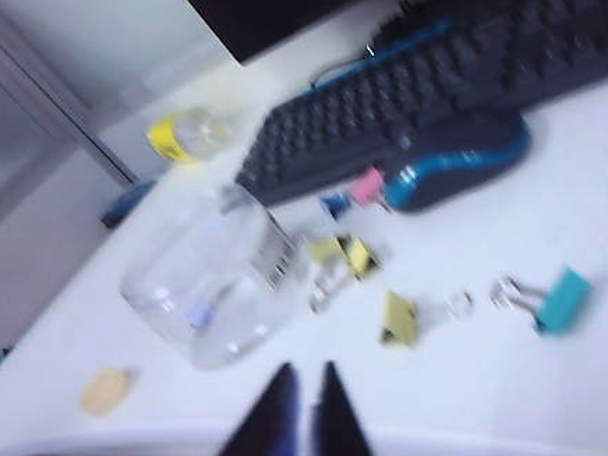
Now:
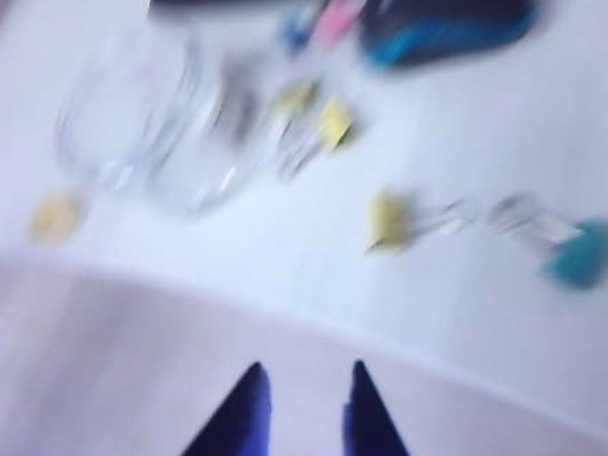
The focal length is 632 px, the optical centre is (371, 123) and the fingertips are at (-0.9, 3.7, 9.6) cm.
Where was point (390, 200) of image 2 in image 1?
[398, 297]
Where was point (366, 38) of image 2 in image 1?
[386, 182]
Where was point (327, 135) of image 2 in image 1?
[351, 263]
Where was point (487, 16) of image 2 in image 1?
[482, 144]
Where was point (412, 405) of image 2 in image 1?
out of view
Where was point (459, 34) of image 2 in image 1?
[460, 162]
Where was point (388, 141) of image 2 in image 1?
[405, 261]
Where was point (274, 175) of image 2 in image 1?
[307, 311]
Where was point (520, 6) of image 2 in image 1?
[511, 136]
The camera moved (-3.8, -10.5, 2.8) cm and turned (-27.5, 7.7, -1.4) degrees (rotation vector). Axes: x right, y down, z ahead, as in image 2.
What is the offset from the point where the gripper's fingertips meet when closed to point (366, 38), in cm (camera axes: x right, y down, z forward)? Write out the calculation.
In image 1: (386, 182)
Lens distortion: small
Without the rotation = (386, 182) rotated by (27.5, -7.7, 1.4) degrees = (299, -136)
Parallax in y = -136 - 38 = -174 px
Pixels from centre = -136 - 123 = -259 px
Depth = (focal length * move down - pixels from centre * move ahead) / parallax = (632 * (-10.5) - (-259) * 2.8) / (-174) = (-6636 - (-725.2)) / (-174) = -5910.8 / (-174) = 34.0 cm
Right of the camera = (x - centre x) * depth / focal length = (366 - 371) * 34.0 / 632 = -0.3 cm
Down from the camera = (y - centre y) * depth / focal length = (38 - 123) * 34.0 / 632 = -4.6 cm
Offset = (right, down, depth) - fingertips = (-0.3, -4.6, 34.0) - (-0.9, 3.7, 9.6) = (0.6, -8.3, 24.4) cm
Between the fingers? no
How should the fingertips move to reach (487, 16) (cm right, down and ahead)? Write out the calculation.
In image 1: (482, 144)
Lens distortion: small
Without the rotation = (482, 144) rotated by (27.5, -7.7, 1.4) degrees = (405, -176)
Parallax in y = -176 - 16 = -192 px
Pixels from centre = -176 - 123 = -299 px
Depth = (focal length * move down - pixels from centre * move ahead) / parallax = (632 * (-10.5) - (-299) * 2.8) / (-192) = (-6636 - (-837.2)) / (-192) = -5798.8 / (-192) = 30.2 cm
Right of the camera = (x - centre x) * depth / focal length = (487 - 371) * 30.2 / 632 = 5.5 cm
Down from the camera = (y - centre y) * depth / focal length = (16 - 123) * 30.2 / 632 = -5.1 cm
Offset = (right, down, depth) - fingertips = (5.5, -5.1, 30.2) - (-0.9, 3.7, 9.6) = (6.4, -8.8, 20.6) cm
Between the fingers? no
